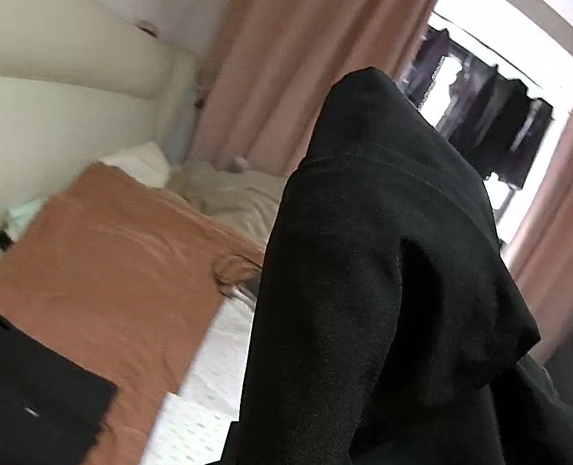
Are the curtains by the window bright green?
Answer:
No, they are a dusty pink.
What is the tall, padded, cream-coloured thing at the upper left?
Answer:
The bed's headboard.
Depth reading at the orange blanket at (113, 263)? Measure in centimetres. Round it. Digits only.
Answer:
82
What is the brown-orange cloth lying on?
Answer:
The bed.
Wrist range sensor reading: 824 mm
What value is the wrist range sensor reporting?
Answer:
The wrist range sensor reads 824 mm.
